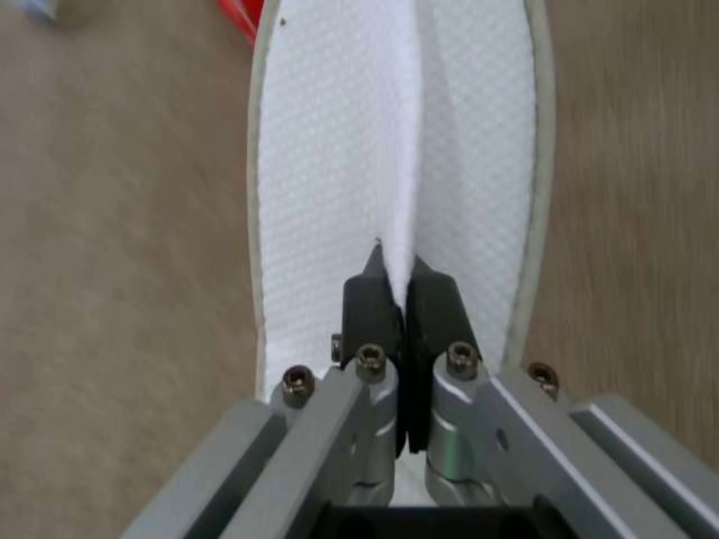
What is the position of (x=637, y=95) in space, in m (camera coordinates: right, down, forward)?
(0.182, -0.085, 0.232)

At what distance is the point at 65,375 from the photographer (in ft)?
1.082

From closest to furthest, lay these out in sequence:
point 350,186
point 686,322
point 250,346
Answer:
point 350,186 → point 686,322 → point 250,346

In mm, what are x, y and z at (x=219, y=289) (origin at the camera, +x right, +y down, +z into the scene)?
(-116, 13, 297)

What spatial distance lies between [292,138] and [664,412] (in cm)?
22.2

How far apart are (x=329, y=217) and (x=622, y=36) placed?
233mm

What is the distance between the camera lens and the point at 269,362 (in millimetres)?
178

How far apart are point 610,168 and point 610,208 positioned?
0.021 metres

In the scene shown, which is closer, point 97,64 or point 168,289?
point 168,289

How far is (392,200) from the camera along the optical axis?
0.140 metres

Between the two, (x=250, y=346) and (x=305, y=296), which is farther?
(x=250, y=346)

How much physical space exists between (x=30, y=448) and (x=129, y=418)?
0.366ft

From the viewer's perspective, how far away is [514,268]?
154 millimetres

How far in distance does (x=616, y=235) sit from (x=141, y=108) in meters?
0.439

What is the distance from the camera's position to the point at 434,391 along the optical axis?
0.092 m

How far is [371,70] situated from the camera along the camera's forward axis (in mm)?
154

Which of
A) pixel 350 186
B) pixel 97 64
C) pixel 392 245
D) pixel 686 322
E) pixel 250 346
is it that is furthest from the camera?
pixel 97 64

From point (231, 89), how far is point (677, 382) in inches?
14.94

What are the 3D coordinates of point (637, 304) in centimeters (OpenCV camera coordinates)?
(16.1, 1.5, 20.5)

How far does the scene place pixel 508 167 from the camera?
149mm

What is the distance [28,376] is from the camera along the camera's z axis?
1.127 feet

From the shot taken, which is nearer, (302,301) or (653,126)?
(302,301)

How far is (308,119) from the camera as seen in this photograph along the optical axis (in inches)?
6.52
